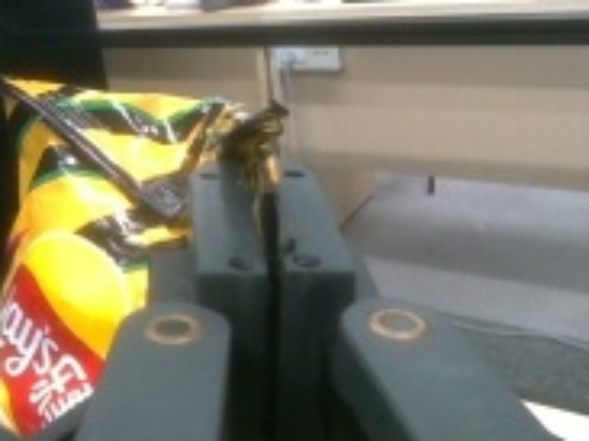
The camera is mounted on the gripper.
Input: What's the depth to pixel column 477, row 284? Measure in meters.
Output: 1.88 metres.
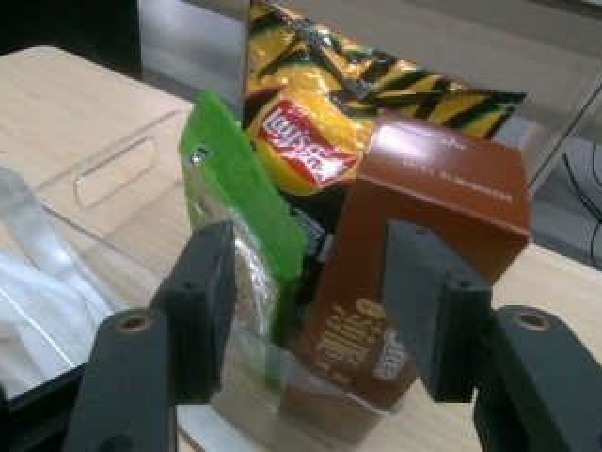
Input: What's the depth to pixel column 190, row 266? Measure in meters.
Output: 0.08 metres.
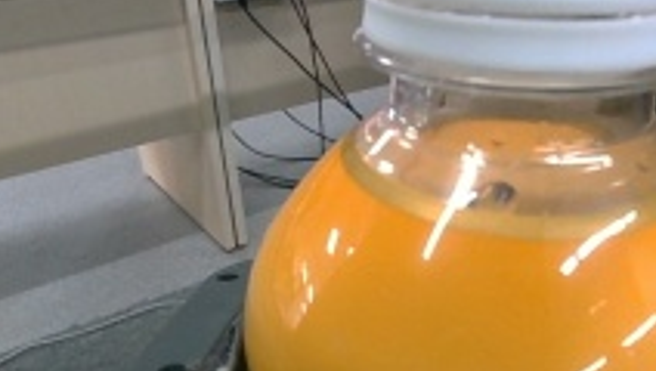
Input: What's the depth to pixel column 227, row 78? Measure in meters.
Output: 1.50 metres.
